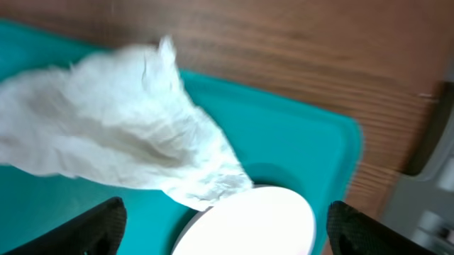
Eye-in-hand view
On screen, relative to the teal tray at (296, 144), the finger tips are lower.
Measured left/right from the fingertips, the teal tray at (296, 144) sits 8.0 centimeters right.
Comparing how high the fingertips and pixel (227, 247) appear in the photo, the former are higher.
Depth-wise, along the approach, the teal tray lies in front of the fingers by 15.9 centimeters.
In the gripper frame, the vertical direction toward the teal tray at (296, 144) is down.
